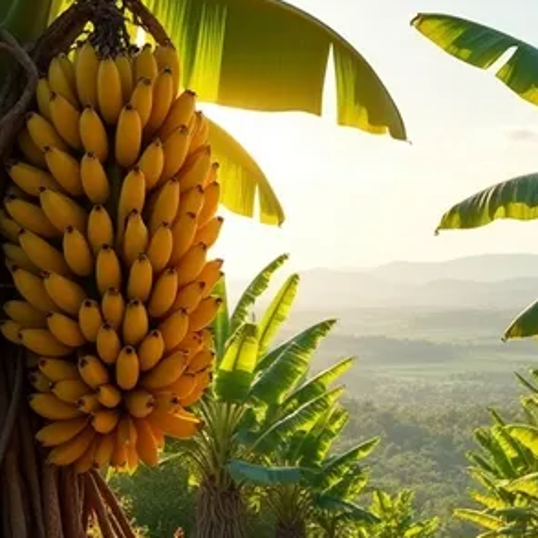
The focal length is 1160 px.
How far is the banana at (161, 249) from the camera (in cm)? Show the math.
Opposite edges: (163, 225), (156, 272)
Actual span ≈ 14.9 cm
Span in pixels = sqrt((163 - 156)^2 + (272 - 225)^2) = 48 px
Distance from the camera = focal length * actual span / span in pixels = 1160 * 14.9 / 48 = 360.1 cm
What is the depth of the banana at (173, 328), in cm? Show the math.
Opposite edges: (173, 312), (173, 350)
Actual span ≈ 12.2 cm
Span in pixels = 350 - 312 = 38 px
Distance from the camera = focal length * actual span / span in pixels = 1160 * 12.2 / 38 = 372.4 cm
